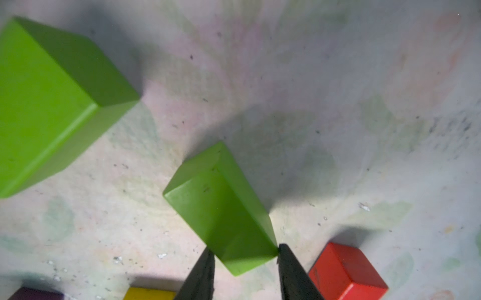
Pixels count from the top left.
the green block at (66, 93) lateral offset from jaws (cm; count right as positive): -6
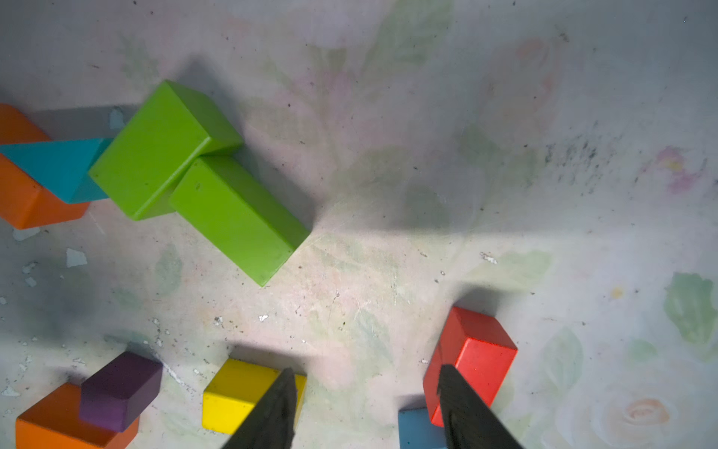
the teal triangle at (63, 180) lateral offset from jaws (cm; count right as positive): -15
